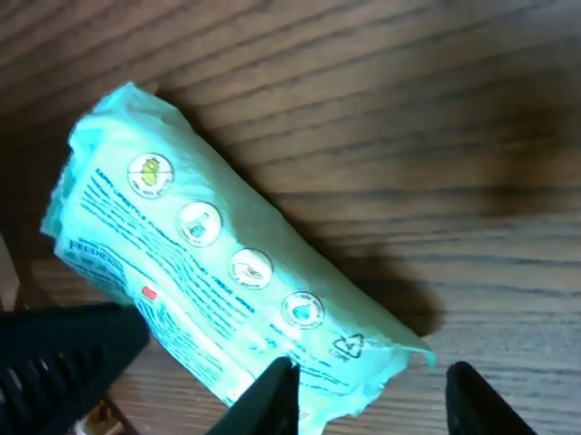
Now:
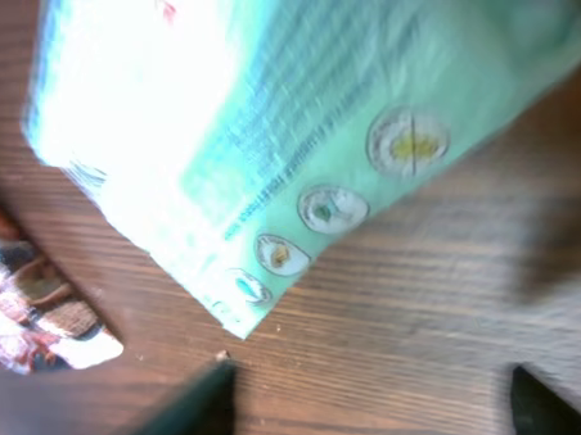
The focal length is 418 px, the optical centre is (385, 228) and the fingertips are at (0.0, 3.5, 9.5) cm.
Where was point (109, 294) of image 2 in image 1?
[155, 429]
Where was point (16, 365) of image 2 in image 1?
out of view
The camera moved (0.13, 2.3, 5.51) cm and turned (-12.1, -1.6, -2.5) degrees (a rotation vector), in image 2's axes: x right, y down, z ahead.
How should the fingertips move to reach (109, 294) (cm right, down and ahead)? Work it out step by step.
Same point in image 1: (155, 429)
Lens distortion: small
With the camera's turn undone = (155, 429) rotated by (12.1, 1.6, 2.5) degrees = (179, 318)
Disparity in x = 179 − 109 = 70 px
Pixels from centre = 179 − 385 = -206 px
Depth = (focal length × move right − pixels from centre × move ahead) / disparity = (418 × 0.13 − (-206) × 5.51) / 70 = (54.34 − (-1135.06)) / 70 = 1189.4 / 70 = 17.0 cm
Right of the camera = (x − centre x) × depth / focal length = (109 − 385) × 17.0 / 418 = -11.2 cm
Down from the camera = (y − centre y) × depth / focal length = (294 − 228) × 17.0 / 418 = 2.7 cm
Offset = (right, down, depth) − fingertips = (-11.2, 2.7, 17.0) − (0.0, 3.5, 9.5) = (-11.2, -0.8, 7.5) cm
Is that point where the fingertips would close? no
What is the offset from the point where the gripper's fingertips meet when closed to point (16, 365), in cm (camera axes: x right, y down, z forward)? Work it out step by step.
Same point in image 1: out of view, so can't triangulate
Depth by eye ≈ 18.9 cm
Right of the camera ≈ -16.9 cm
Down from the camera ≈ 6.3 cm
Offset = (right, down, depth) − fingertips = (-16.9, 6.3, 18.9) − (0.0, 3.5, 9.5) = (-16.9, 2.8, 9.4) cm
Is that point where the fingertips would close? no
